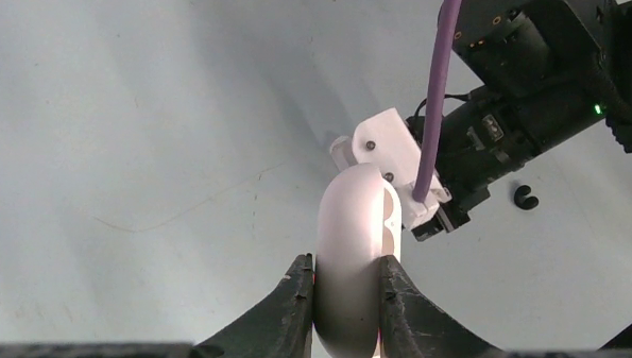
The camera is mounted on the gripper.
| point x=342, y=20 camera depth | 49.5 centimeters |
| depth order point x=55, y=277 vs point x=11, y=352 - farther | Point x=55, y=277 |
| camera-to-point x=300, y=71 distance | 46.6 centimeters |
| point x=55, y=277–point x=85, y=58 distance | 19.3 centimeters |
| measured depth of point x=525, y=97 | 26.2 centimeters |
